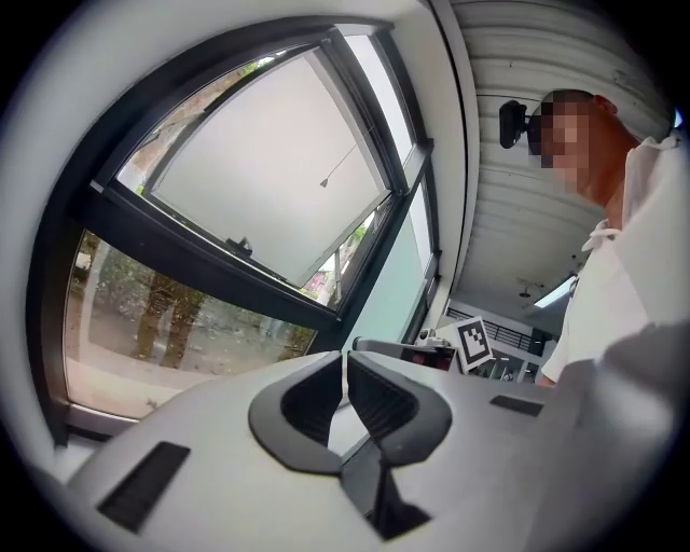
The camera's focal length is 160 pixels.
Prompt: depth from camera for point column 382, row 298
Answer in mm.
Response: Close to 1260 mm.

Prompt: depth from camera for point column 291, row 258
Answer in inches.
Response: Looks like 31.3 in.

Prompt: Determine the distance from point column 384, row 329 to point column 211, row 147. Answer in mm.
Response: Somewhere around 1734 mm.

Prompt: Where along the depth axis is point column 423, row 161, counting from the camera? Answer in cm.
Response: Its depth is about 94.6 cm.

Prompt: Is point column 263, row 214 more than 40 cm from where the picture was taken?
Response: Yes

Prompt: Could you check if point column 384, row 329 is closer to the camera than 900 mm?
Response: No

